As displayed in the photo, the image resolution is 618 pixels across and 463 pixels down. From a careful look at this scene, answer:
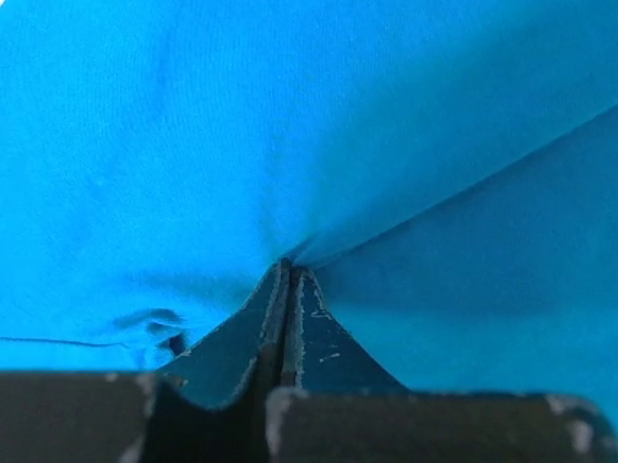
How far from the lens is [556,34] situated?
112 mm

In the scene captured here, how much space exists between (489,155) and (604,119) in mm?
25

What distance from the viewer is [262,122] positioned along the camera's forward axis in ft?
0.436

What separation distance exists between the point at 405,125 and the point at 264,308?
5.1cm

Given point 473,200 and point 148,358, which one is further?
point 148,358

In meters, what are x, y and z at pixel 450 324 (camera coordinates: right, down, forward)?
(0.036, 0.024, 0.145)

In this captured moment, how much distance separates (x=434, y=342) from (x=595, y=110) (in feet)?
0.224

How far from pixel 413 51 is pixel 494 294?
62mm

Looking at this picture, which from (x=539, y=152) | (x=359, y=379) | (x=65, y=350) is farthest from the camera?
(x=65, y=350)

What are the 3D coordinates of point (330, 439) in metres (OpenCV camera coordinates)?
(0.001, 0.011, 0.032)

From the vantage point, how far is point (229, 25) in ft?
0.414

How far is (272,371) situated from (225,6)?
8.3cm

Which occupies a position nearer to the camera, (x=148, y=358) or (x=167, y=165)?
(x=167, y=165)

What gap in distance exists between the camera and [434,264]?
0.457ft

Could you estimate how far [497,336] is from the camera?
0.144 metres

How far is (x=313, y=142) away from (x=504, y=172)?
44 millimetres

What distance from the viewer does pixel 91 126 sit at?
14.3 cm

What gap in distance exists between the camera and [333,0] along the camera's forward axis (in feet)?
0.392

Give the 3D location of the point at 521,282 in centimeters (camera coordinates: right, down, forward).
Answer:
(5.2, 1.2, 13.7)

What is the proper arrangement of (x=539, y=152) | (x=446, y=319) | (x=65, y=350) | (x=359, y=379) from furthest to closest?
(x=65, y=350) > (x=446, y=319) > (x=539, y=152) > (x=359, y=379)

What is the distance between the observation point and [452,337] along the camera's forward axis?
0.147 m

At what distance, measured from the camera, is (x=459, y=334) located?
14.6 cm
